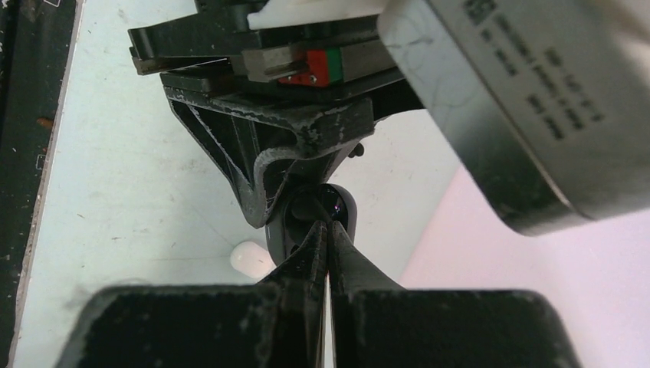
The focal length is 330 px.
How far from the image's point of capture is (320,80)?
7.3cm

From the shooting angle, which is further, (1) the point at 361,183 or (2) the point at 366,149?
(1) the point at 361,183

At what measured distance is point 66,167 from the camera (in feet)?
0.85

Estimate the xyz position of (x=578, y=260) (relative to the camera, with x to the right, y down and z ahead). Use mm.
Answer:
(445, 135, 580)

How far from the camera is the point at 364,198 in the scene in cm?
56.0

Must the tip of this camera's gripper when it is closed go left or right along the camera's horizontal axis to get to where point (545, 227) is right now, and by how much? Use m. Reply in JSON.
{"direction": "right", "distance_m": 0.029}

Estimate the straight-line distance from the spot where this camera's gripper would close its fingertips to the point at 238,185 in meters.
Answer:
0.05

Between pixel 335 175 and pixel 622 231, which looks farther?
pixel 622 231

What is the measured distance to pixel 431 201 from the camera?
73.8cm

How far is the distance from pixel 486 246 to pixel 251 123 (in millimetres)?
701

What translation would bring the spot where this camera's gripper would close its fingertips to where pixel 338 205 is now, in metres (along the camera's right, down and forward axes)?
(0.006, -0.008, 0.014)

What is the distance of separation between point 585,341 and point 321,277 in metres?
0.70

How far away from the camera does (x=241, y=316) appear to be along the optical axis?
1.29 inches

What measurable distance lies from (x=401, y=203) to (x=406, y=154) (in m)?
0.11

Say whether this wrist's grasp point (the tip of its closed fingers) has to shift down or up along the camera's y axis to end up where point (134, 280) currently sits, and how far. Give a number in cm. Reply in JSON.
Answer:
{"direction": "down", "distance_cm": 8.3}

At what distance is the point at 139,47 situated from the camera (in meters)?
0.12

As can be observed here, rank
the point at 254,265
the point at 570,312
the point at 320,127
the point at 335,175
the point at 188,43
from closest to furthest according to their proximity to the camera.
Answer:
the point at 320,127 < the point at 188,43 < the point at 254,265 < the point at 335,175 < the point at 570,312

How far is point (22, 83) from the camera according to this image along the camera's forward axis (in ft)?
0.73

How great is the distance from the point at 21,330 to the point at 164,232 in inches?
5.59

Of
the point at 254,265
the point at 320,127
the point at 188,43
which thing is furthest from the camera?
the point at 254,265

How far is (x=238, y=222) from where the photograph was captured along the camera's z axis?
40.3cm

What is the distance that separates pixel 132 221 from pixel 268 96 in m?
0.29

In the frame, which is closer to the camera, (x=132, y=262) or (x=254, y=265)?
(x=132, y=262)

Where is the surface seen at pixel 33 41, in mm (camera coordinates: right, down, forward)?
(-196, -95, 217)

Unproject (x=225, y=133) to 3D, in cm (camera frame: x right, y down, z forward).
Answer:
(-4.3, -2.2, 14.0)

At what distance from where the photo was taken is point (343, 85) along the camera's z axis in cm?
7.4

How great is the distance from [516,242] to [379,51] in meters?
0.69
